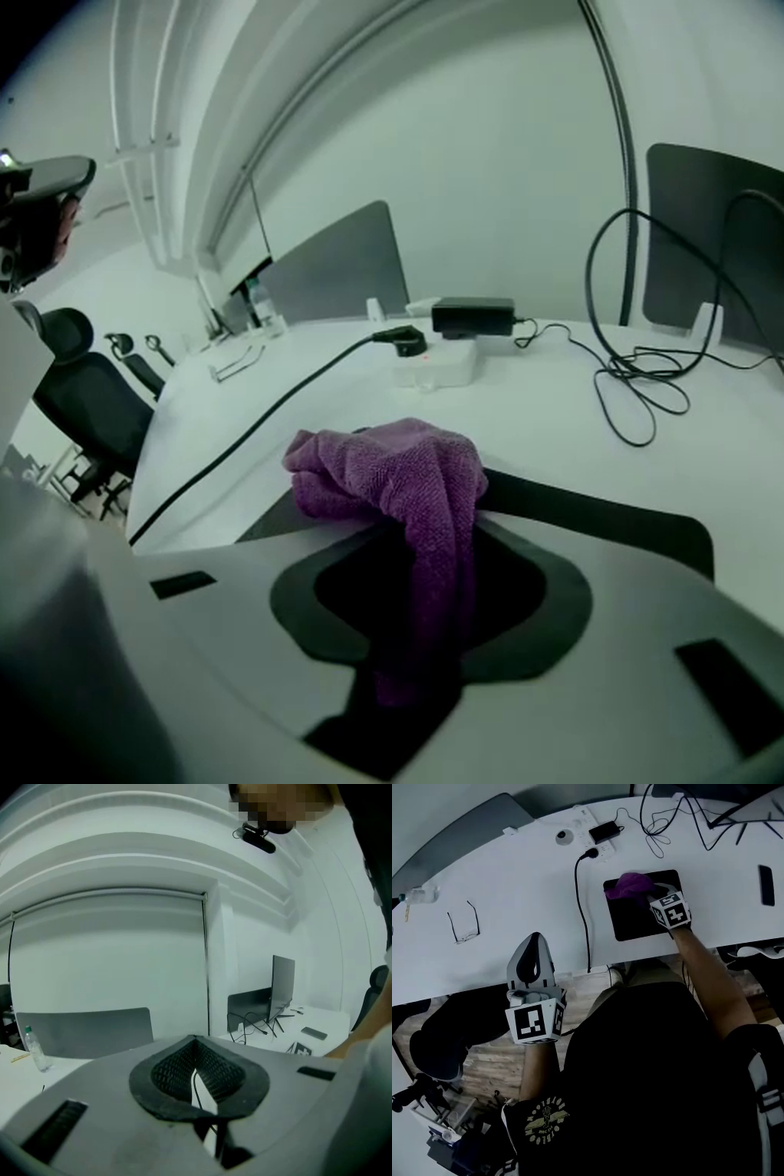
Checking: how far is the cloth @ 395,466 from my camera right now, in centimetres?
9.8 centimetres
How far apart are the surface at 371,288 and the cloth @ 395,466 in real space, point to point, in centimetres?
50.7 centimetres
depth check: the surface at 584,285 vs the surface at 606,495, which is farther
the surface at 584,285
the camera and the surface at 630,395 less than 9 centimetres apart? Write 1 for yes and 0 for no.
0
which of the surface at 625,422 and the surface at 441,304 does the camera see from farther away
the surface at 441,304
